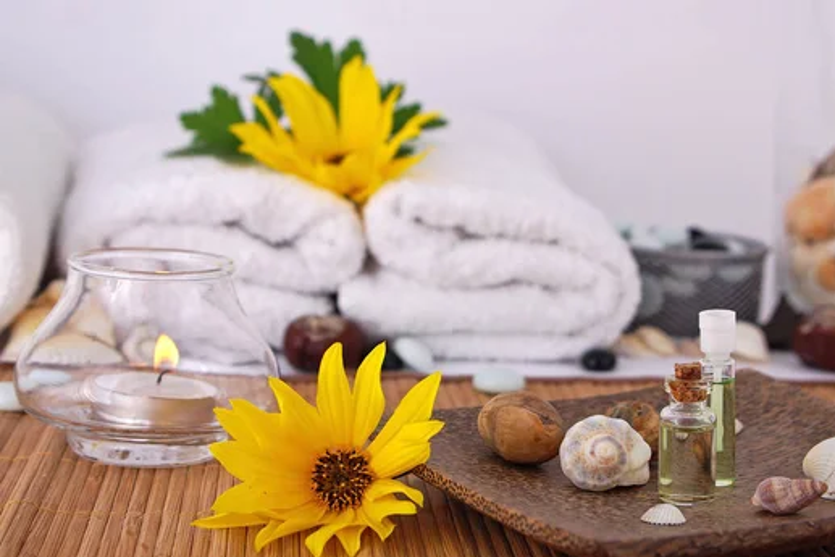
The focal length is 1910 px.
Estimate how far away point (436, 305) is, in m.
0.750
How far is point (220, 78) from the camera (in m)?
0.952
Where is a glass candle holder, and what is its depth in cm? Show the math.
Location: (144, 355)
Opposite edges: (18, 394), (251, 323)
Span in the image = √((251 − 18)² + (394 − 323)²) = 244 px
Actual span ≈ 7.6 cm
Depth = focal length × actual span ÷ span in the image = 1910 × 7.6 ÷ 244 = 59.5 cm
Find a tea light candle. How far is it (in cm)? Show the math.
Location: (154, 394)
Opposite edges: (88, 393), (217, 396)
Span in the image = √((217 − 88)² + (396 − 393)²) = 129 px
Actual span ≈ 3.9 cm
Depth = focal length × actual span ÷ span in the image = 1910 × 3.9 ÷ 129 = 57.7 cm
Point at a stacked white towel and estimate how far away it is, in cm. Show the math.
Location: (218, 221)
Opposite edges: (79, 170), (357, 270)
Span in the image = √((357 − 79)² + (270 − 170)²) = 295 px
Actual span ≈ 11.6 cm
Depth = focal length × actual span ÷ span in the image = 1910 × 11.6 ÷ 295 = 75.1 cm
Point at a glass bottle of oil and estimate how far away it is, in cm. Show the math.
Location: (721, 386)
Opposite edges: (716, 310), (727, 485)
Span in the image = √((727 − 716)² + (485 − 310)²) = 175 px
Actual span ≈ 4.9 cm
Depth = focal length × actual span ÷ span in the image = 1910 × 4.9 ÷ 175 = 53.5 cm
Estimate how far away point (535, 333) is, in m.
0.769
